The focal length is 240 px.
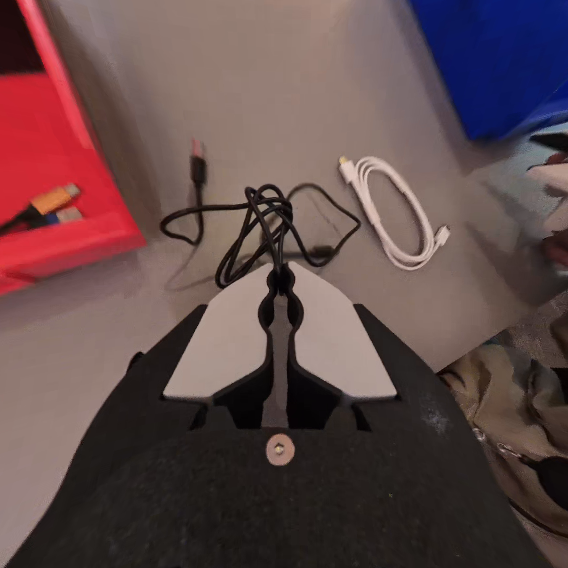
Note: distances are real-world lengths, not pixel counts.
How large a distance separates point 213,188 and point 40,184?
114mm

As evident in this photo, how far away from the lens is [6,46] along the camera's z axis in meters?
0.152

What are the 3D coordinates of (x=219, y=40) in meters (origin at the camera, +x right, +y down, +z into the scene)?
(-0.059, -0.222, 0.218)

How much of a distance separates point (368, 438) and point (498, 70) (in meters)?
0.367

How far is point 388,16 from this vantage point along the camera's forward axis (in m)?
0.280

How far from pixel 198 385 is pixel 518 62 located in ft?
1.227

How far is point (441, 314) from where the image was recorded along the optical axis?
0.242 metres

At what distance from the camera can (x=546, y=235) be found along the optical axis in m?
0.301

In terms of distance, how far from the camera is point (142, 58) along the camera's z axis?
0.197 meters

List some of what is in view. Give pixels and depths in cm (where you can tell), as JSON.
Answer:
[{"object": "tangled black cable", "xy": [261, 215]}, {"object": "red bin", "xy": [46, 153], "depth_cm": 16.6}, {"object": "coiled white USB-C cable", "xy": [396, 212]}]

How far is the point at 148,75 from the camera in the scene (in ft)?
0.644

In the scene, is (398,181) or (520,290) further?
(520,290)

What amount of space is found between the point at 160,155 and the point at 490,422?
1.423 ft

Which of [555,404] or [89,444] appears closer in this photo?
[89,444]

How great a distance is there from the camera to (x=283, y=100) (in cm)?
22.8

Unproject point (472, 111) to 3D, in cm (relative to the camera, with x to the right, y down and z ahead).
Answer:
(21.5, -19.8, 27.2)

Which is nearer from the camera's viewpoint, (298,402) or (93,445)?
(93,445)

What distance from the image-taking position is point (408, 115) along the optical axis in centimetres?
26.8
